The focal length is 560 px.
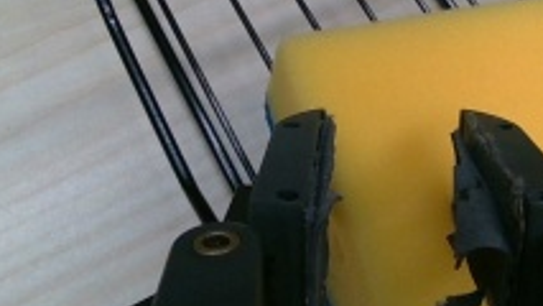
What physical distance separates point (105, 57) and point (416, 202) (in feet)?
0.395

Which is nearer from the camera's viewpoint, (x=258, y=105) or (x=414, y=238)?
(x=414, y=238)

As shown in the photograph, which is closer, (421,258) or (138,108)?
(421,258)

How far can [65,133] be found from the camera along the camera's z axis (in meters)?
0.175

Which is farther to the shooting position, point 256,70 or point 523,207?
point 256,70

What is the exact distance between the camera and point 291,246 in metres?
0.075

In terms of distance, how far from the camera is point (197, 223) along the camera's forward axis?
0.552ft

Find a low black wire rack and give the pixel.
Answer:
[138,65]

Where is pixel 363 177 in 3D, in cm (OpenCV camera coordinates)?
(1.8, 0.5, 10.8)

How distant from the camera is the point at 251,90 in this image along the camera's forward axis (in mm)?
186

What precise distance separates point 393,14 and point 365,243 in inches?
5.11

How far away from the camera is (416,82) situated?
122 mm

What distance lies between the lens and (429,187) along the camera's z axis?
0.356 feet

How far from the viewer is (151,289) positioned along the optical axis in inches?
6.31

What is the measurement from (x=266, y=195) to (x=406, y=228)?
0.038 m

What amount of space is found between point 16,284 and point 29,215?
19 millimetres

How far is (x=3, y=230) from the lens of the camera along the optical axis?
0.534 feet

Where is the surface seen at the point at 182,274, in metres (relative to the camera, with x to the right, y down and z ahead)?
(-0.010, 0.014, 0.066)
